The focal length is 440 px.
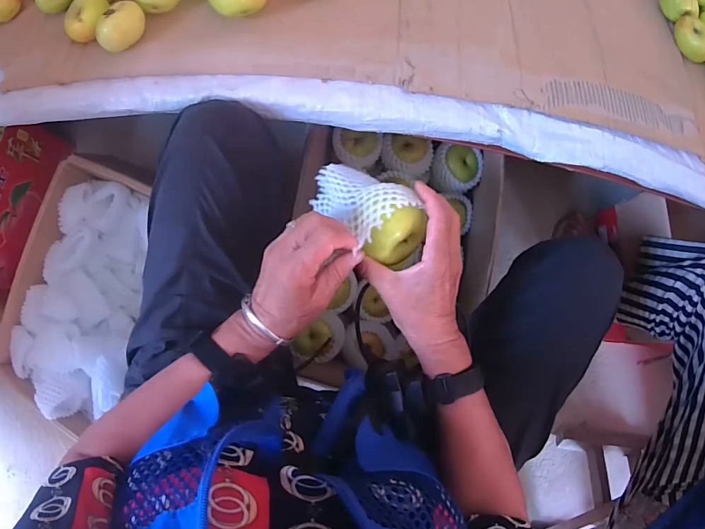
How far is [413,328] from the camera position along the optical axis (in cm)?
37.7

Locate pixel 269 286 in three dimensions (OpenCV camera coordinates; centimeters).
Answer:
(-6.6, 1.8, 34.6)

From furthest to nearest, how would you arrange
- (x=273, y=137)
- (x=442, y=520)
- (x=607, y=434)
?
(x=607, y=434) → (x=273, y=137) → (x=442, y=520)

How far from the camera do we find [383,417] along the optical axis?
383mm

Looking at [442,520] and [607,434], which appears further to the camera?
[607,434]

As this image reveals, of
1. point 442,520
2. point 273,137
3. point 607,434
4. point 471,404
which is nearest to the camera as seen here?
point 442,520

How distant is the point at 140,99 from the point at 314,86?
0.642 ft

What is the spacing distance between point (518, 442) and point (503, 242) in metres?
0.49

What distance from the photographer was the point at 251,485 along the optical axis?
24.8 centimetres

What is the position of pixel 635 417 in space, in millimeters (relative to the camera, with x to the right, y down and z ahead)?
(626, 324, 754)

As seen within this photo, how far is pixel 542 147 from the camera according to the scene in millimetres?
414

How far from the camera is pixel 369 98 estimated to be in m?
0.42

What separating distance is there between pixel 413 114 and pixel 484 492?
36.6 cm

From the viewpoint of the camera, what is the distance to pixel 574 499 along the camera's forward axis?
762 mm

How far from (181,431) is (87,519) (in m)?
0.10

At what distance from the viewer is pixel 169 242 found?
1.253 feet

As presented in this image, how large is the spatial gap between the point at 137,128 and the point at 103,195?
13.99 inches

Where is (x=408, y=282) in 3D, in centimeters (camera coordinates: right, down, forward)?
(4.8, 1.5, 37.3)

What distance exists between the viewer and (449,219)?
1.225ft

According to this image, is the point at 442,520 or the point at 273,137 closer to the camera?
the point at 442,520

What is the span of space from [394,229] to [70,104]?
15.97 inches

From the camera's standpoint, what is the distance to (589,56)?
1.375 feet
